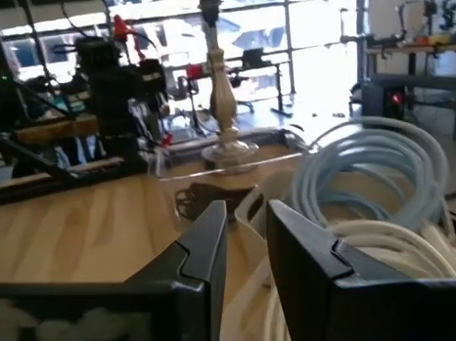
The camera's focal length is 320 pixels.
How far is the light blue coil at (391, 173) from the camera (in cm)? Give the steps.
Actual span ≈ 14.6 cm
Edges: (297, 168), (447, 176)
Apparent span = √((447 - 297)² + (176 - 168)²) = 150 px
Distance from the camera = focal length · actual span / apparent span = 320 · 14.6 / 150 = 31.1 cm
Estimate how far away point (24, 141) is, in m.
1.59
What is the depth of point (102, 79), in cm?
54.8
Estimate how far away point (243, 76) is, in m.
4.42
